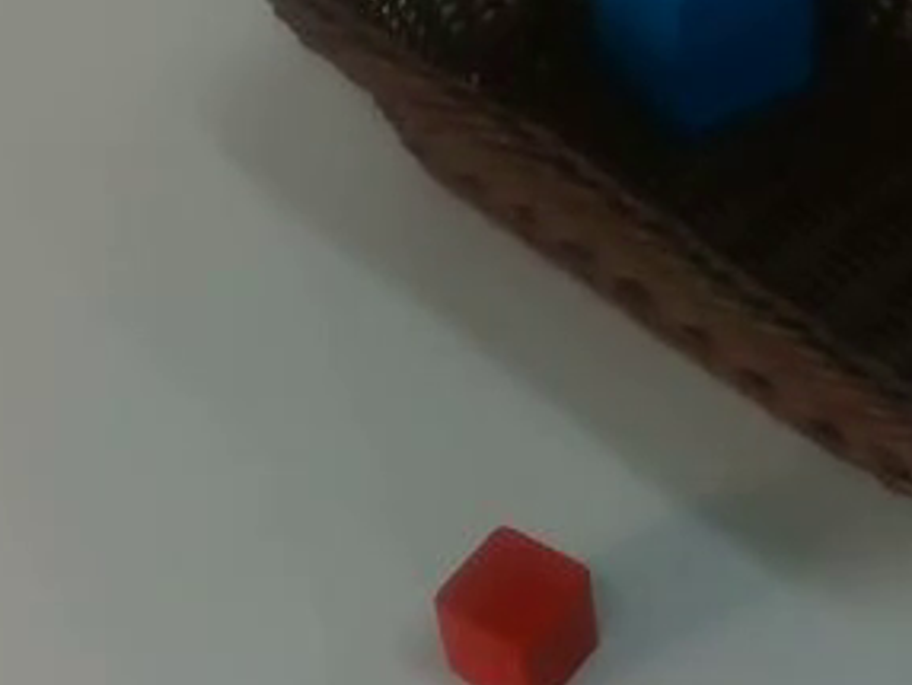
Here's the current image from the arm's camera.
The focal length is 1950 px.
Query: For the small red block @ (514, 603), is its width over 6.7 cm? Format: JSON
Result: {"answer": false}
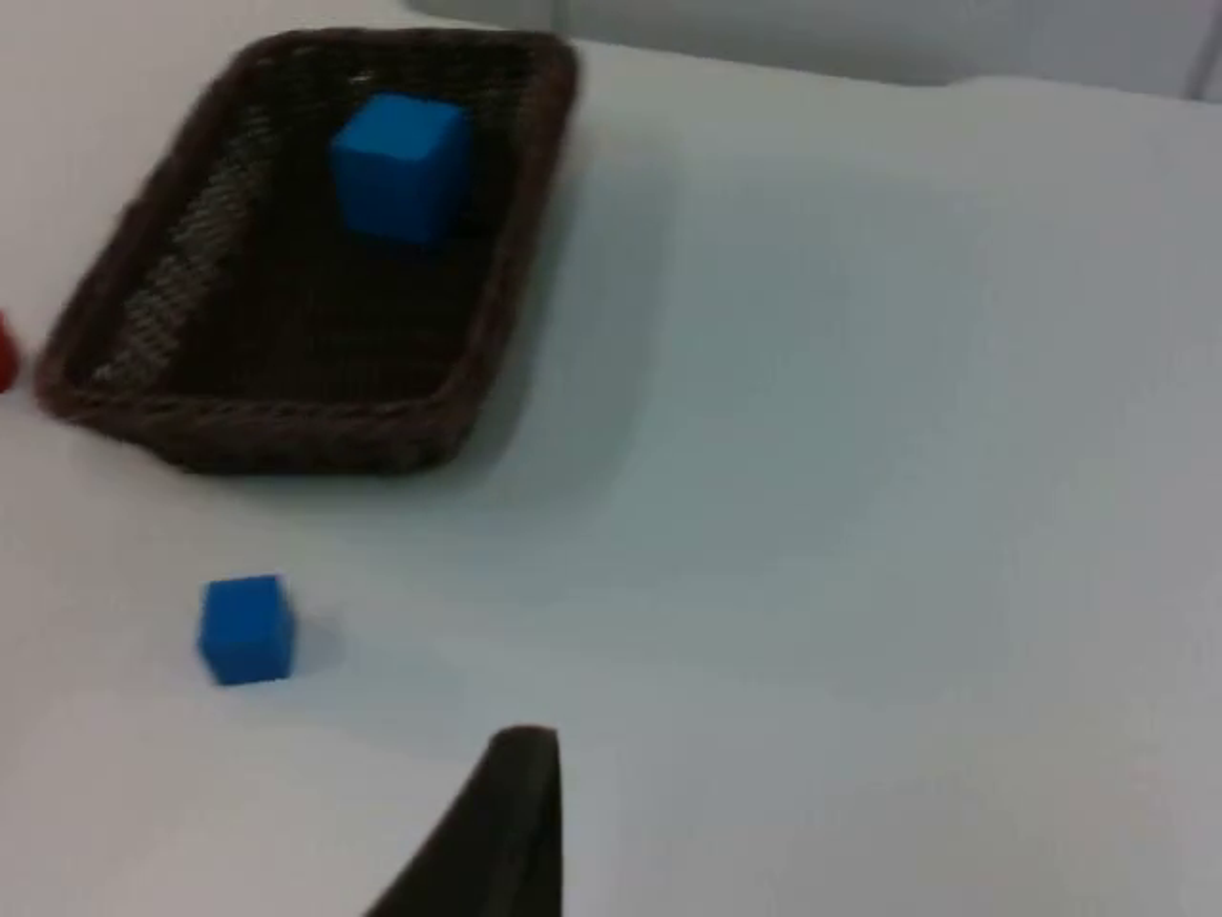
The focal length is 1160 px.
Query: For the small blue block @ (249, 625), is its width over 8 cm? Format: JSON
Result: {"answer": false}
